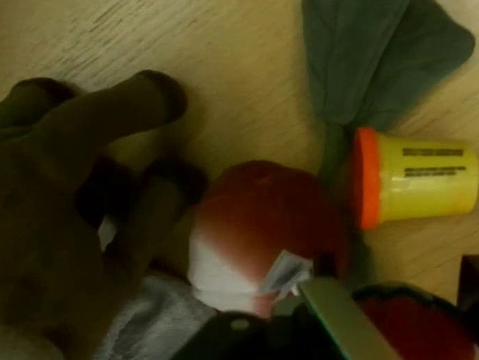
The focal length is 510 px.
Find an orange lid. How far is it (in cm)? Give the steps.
Position in the image: (366, 156)
Endpoints: (366, 127), (366, 228)
Span in the image = 228 - 127 = 101 px
Real span ≈ 4.8 cm
Distance from the camera = focal length · real span / span in the image = 510 · 4.8 / 101 = 24.2 cm
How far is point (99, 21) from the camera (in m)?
0.286
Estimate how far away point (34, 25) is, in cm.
29.1
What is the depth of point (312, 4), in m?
0.254
